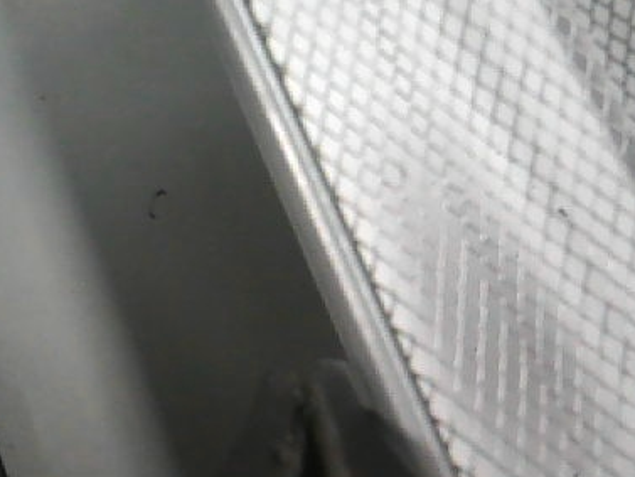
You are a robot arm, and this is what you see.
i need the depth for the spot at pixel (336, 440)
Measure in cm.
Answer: 9.4 cm
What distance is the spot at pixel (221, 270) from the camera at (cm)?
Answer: 95.2 cm
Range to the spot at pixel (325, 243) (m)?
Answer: 0.209 m
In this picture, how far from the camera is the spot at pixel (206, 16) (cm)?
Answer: 22.1 cm
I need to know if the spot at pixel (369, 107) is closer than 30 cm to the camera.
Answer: yes
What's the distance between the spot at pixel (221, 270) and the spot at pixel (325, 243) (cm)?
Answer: 75.2 cm
